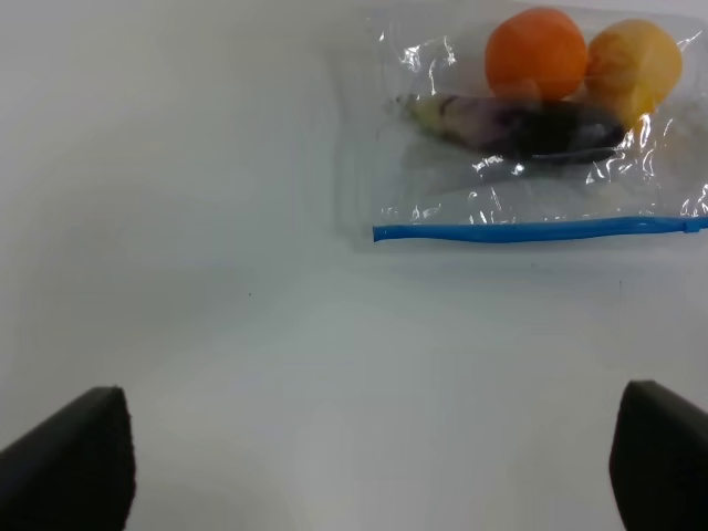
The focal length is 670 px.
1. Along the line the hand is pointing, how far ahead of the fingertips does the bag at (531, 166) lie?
The gripper's remaining advance to be level with the bag at (531, 166) is 383 mm.
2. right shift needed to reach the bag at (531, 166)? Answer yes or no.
Yes.
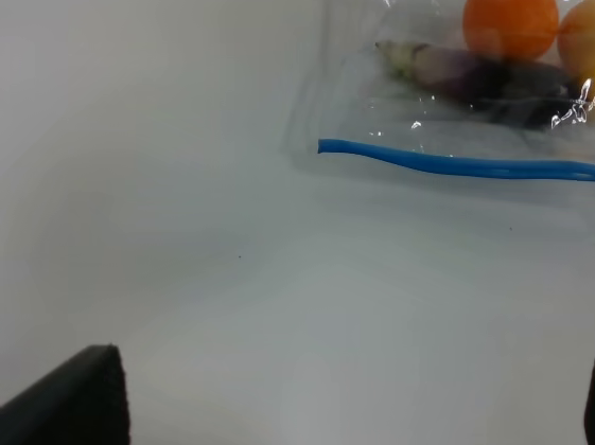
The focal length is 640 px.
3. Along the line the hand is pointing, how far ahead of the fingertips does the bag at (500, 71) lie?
The gripper's remaining advance to be level with the bag at (500, 71) is 409 mm.
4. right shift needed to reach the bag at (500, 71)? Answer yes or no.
Yes.
